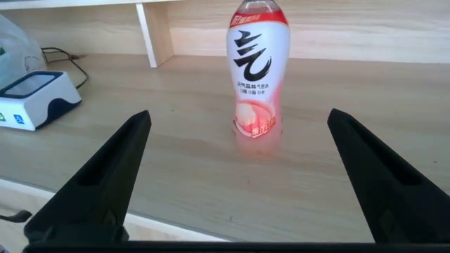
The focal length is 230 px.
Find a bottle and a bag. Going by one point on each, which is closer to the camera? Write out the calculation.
Bottle: pixel (258, 36), depth ≈ 20.2 cm
Bag: pixel (22, 60), depth ≈ 53.5 cm
Depths: 20.2 < 53.5
Closer to the camera: bottle
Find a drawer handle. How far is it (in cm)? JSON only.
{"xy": [21, 217], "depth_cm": 35.2}
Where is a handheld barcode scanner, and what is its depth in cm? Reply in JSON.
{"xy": [38, 98], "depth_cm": 38.7}
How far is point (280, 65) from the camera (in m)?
0.226
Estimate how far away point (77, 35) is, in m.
0.764
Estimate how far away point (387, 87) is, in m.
0.447
